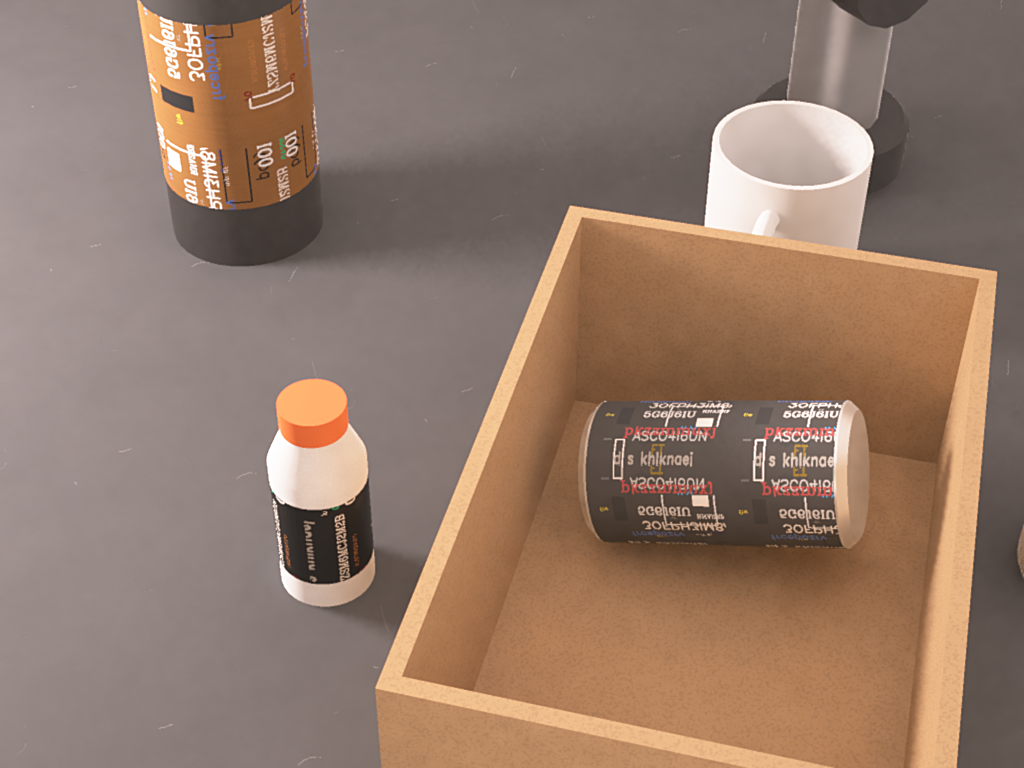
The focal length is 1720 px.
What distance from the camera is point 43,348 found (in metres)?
0.929

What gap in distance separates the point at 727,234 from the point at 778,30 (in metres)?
0.422

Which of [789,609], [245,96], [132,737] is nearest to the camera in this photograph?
[132,737]

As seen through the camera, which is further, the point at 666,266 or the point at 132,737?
the point at 666,266

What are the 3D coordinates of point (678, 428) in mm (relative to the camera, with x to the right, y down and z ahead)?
(74, 20, 770)

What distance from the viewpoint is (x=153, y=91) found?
0.935m

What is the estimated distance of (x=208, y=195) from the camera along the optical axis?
952 millimetres

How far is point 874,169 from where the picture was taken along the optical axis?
1021mm

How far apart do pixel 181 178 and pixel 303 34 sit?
4.22 inches

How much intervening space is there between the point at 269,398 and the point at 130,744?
0.732 ft

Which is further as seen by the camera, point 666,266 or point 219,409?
point 219,409

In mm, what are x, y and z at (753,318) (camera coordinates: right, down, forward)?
(116, -32, 830)

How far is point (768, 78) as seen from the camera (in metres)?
1.136

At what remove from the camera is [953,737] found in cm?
59.1

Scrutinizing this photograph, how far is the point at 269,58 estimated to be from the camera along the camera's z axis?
0.904 meters

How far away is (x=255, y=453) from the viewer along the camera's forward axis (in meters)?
0.868

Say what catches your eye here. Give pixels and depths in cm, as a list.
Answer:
- bottle (320,496): 74.5 cm

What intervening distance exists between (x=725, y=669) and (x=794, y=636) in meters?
0.038
